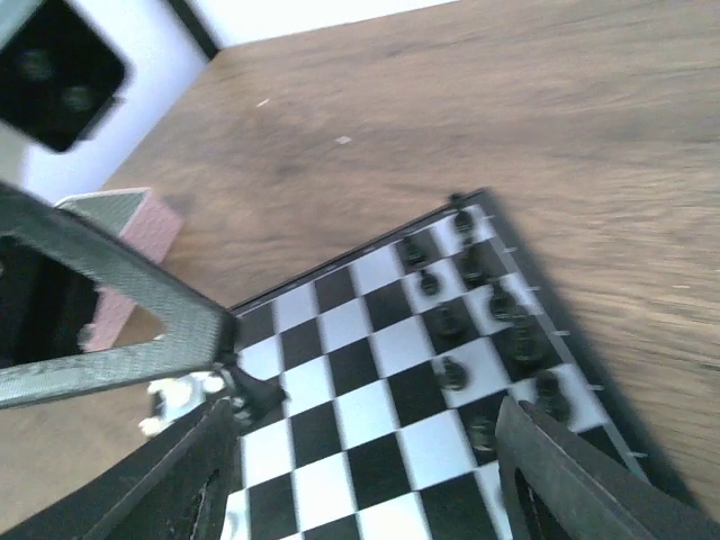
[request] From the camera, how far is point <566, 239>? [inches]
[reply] 11.0
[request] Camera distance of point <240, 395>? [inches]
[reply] 4.8
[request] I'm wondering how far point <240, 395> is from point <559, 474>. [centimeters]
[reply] 8.3
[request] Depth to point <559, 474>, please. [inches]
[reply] 2.8
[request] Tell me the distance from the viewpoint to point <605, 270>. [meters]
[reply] 0.257
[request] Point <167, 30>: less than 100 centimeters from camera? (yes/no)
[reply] yes
